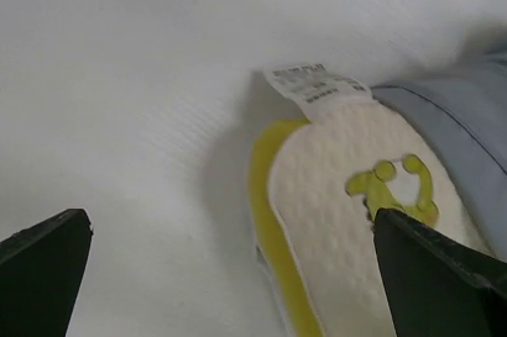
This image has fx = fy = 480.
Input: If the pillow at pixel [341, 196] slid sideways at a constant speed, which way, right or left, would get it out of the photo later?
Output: Left.
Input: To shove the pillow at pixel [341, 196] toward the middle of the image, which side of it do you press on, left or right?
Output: Right.
